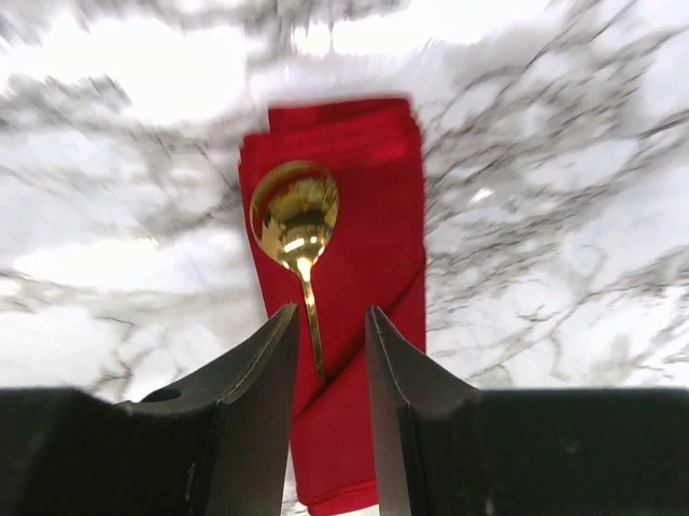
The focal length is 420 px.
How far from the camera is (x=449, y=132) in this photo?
208mm

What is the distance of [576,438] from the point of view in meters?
0.031

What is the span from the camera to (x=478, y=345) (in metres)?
0.274

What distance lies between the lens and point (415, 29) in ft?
0.603

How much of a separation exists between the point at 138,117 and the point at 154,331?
102 mm

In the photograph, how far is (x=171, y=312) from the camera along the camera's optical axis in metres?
0.206

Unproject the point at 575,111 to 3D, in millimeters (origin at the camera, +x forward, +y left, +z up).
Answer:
(223, -122, 81)

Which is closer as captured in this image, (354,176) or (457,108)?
(354,176)

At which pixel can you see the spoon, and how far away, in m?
(294, 210), 0.173 m

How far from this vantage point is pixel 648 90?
23.0cm

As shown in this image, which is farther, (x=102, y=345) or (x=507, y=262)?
(x=507, y=262)

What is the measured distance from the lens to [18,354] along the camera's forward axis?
194 mm

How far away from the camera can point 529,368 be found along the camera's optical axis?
0.297 meters

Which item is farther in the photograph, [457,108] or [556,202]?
[556,202]

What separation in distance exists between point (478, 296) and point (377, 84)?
0.138 meters

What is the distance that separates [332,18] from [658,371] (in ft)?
1.205

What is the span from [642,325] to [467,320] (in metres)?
0.155

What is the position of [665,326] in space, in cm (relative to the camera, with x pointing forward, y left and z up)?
(32.2, -24.6, -4.9)

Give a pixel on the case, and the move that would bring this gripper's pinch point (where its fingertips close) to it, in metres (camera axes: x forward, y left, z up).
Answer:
(370,258), offset (0.056, -0.018, 0.021)
